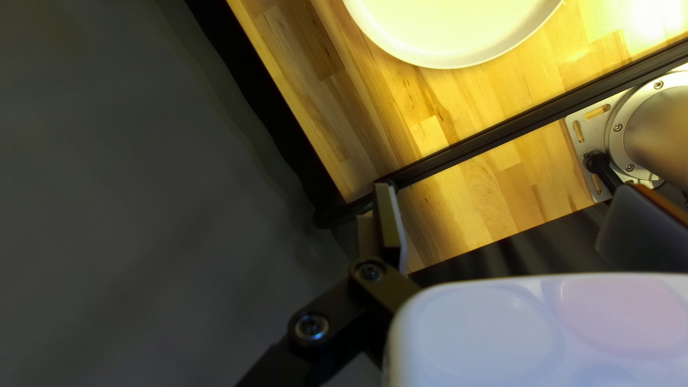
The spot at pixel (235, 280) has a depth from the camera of 16.3 inches.
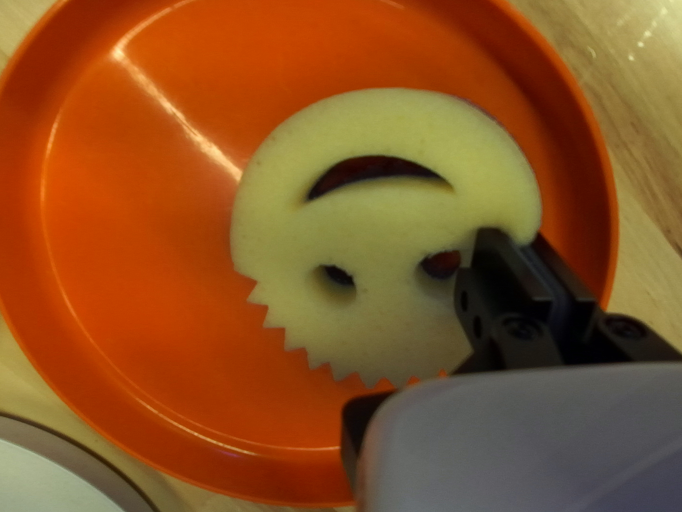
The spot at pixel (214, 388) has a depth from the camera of 9.9 inches.
